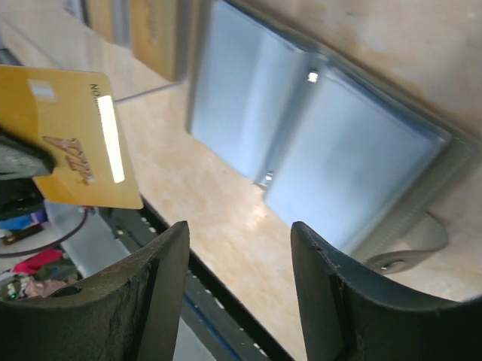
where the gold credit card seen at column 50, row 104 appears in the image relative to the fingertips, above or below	above
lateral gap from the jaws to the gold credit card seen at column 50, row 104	8 centimeters to the left
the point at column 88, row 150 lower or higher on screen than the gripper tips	higher
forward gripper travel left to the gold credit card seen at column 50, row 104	3 centimeters
